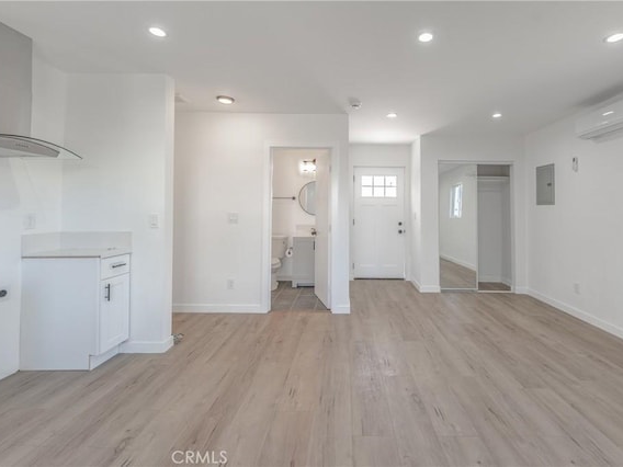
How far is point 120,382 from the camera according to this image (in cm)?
215

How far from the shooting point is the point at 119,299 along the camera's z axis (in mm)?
2503

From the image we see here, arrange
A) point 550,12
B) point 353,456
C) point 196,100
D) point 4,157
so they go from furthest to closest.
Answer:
1. point 196,100
2. point 4,157
3. point 550,12
4. point 353,456

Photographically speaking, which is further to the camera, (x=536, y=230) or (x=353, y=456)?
(x=536, y=230)

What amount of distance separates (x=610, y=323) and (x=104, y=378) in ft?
15.0

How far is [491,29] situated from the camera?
1952mm

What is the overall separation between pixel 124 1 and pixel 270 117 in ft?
6.33

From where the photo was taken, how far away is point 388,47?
2.19 meters

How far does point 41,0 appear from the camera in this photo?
1817 mm

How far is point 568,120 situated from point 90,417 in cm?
538

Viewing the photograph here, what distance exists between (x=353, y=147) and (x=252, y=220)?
9.16ft

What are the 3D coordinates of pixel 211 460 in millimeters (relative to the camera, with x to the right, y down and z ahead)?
(-463, 1054, 1412)

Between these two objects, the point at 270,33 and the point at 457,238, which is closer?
the point at 270,33

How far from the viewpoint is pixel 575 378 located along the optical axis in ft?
6.90

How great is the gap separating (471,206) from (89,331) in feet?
16.2

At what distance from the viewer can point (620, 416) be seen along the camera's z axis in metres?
1.69

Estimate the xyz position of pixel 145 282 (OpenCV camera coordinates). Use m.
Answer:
(-1.45, 0.43, 2.67)

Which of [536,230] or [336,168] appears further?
[536,230]

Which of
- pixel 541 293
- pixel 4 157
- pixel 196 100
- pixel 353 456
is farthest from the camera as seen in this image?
pixel 541 293

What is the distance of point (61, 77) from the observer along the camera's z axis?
268cm

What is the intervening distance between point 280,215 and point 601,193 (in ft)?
14.2

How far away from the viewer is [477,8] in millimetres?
1767

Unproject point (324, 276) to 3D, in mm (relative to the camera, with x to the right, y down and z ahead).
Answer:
(170, 570, 3982)
